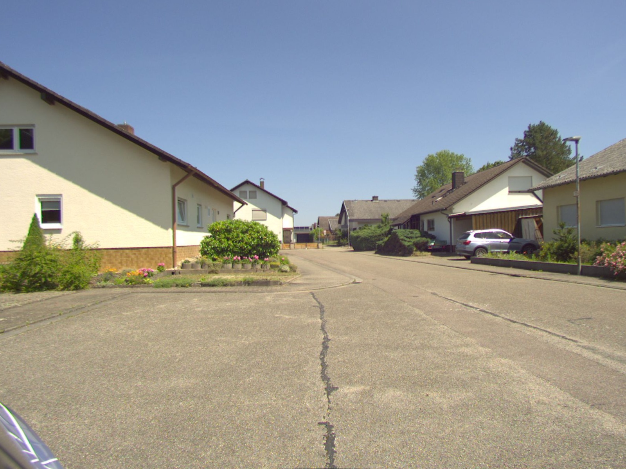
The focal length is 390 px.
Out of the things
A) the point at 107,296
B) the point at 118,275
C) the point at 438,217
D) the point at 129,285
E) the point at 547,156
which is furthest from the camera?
the point at 547,156

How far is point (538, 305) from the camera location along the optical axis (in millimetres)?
8011

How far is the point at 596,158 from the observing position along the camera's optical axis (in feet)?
68.9

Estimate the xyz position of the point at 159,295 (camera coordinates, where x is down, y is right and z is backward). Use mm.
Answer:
(1671, -4336, -11238)

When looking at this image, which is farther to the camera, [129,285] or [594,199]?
[594,199]

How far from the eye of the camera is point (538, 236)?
2410 centimetres

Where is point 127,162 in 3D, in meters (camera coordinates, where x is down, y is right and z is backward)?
(-2.73, -7.22, -15.48)

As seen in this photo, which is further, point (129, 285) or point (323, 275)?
point (323, 275)

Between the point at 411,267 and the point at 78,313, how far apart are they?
1487cm

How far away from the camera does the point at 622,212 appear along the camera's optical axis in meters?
16.9

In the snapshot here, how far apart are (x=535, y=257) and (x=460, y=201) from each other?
31.1 ft

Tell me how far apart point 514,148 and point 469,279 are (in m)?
53.0

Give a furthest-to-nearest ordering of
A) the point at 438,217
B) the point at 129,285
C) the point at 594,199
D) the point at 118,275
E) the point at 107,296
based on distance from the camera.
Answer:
the point at 438,217
the point at 594,199
the point at 118,275
the point at 129,285
the point at 107,296

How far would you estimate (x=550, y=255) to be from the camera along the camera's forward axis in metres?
16.4

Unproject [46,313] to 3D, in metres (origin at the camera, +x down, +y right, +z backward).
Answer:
(1.59, -5.51, -8.31)

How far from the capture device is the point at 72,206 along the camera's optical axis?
50.6ft

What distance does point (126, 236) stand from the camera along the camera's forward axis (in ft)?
50.8

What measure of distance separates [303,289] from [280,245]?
560 cm

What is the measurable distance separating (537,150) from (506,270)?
4465 centimetres

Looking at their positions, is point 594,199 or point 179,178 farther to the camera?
point 594,199

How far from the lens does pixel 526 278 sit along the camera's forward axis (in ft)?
43.6

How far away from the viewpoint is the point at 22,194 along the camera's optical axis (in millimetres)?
15343

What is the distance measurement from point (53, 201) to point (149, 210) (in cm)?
369
